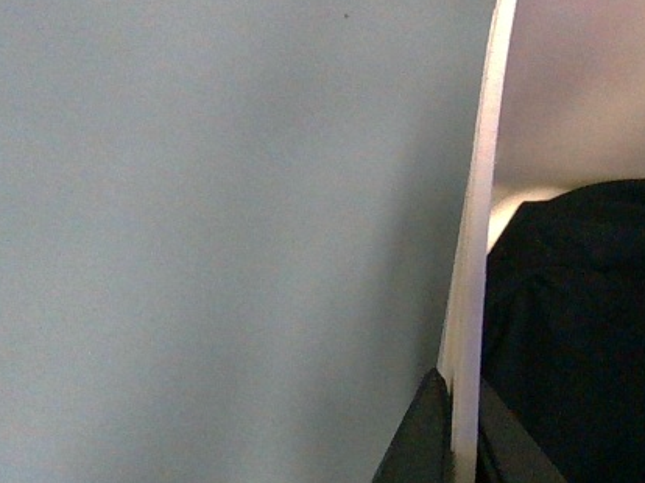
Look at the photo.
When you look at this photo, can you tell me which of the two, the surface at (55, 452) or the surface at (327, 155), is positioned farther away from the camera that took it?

The surface at (327, 155).

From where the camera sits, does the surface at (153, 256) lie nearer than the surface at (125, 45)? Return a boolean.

True

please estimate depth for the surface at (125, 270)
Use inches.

Roughly 15.7 in.

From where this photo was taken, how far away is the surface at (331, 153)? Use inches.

Roughly 16.7 in.

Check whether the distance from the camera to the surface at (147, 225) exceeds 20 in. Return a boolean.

False

